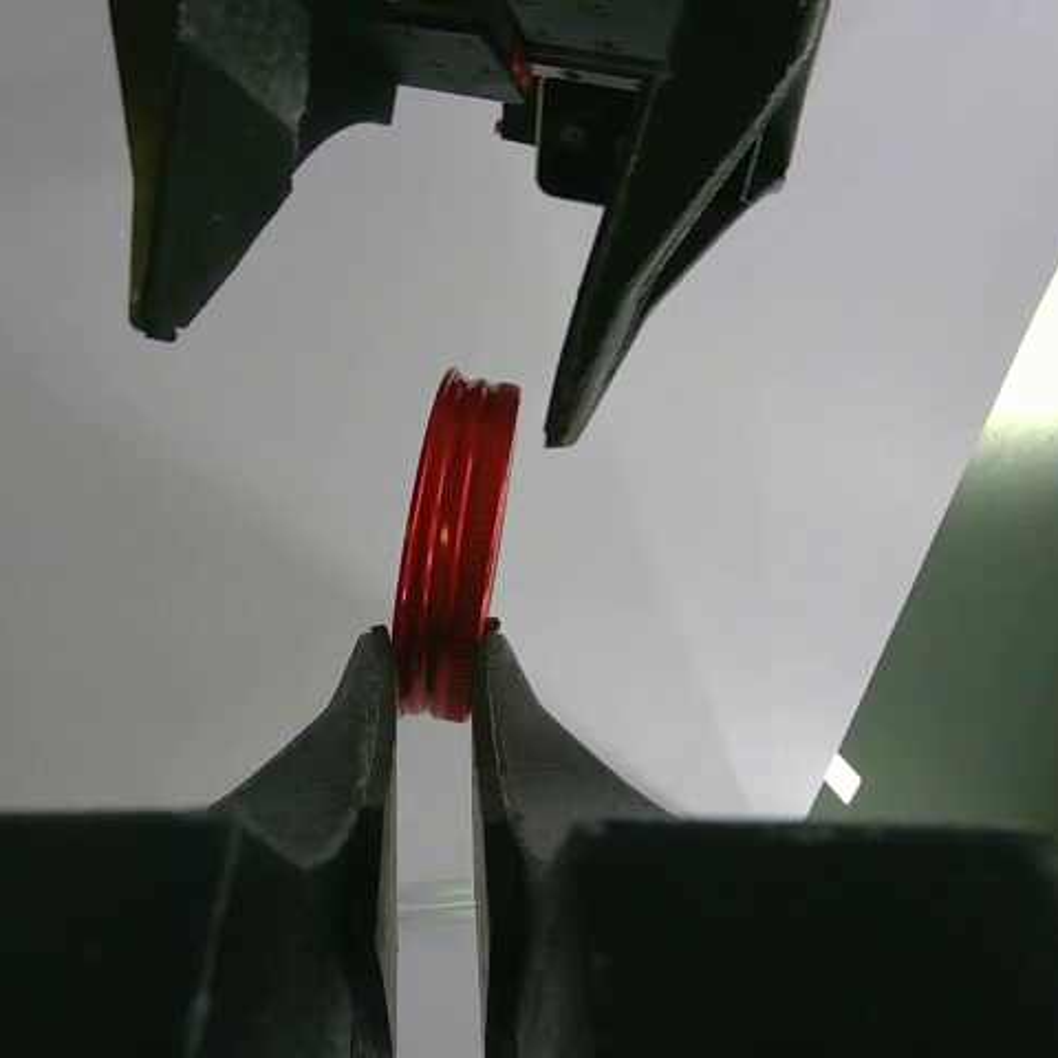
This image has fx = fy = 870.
**Question:** Let me know the depth of the red lid at (466, 457). Give it in cm.
**Answer:** 13.6 cm from the camera.

**Question:** What is the maximum extent of the red lid at (466, 457) (cm)?
**Answer:** Best guess, 5.6 cm.

**Question:** How much jaw opening does the red lid at (466, 457) require (cm)?
**Answer:** Just about 1.4 cm.

